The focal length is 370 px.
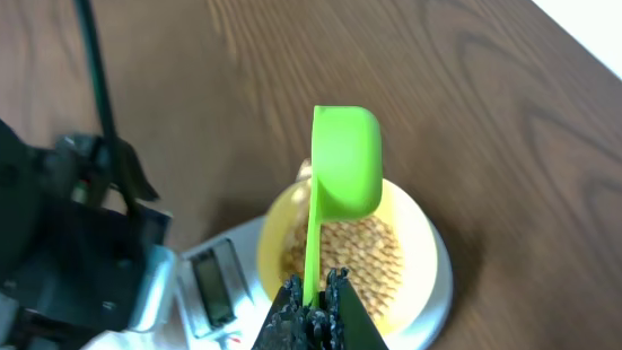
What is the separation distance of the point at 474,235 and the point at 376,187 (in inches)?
9.70

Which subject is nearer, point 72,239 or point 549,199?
point 72,239

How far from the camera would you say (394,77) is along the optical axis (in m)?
0.407

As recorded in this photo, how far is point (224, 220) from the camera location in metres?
0.351

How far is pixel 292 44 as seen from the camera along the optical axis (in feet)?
1.448

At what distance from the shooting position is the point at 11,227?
11.1cm

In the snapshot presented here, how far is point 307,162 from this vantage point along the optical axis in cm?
36.7

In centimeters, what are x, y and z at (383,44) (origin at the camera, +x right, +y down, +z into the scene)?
(8.4, -15.1, 42.9)

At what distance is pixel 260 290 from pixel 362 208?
0.683ft

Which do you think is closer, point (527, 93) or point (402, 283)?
point (402, 283)

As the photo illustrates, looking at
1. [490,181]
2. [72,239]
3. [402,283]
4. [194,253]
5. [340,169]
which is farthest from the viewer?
[490,181]

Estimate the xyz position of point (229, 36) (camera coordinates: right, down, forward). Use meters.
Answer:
(-0.101, -0.172, 0.457)

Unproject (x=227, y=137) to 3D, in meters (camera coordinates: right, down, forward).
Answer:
(-0.090, -0.040, 0.393)

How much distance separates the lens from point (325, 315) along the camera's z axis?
79 millimetres

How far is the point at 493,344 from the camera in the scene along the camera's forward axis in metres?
0.285

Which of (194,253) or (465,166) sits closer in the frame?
(194,253)

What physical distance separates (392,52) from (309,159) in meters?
0.166

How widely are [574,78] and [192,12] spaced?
1.496ft

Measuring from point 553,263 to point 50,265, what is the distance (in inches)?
14.08

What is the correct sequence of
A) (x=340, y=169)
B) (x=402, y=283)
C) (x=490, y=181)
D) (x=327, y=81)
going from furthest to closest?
(x=327, y=81) > (x=490, y=181) > (x=402, y=283) > (x=340, y=169)

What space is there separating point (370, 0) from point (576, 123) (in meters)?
0.270

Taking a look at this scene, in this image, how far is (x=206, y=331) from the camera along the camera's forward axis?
29.3 centimetres

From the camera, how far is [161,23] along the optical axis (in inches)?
18.85
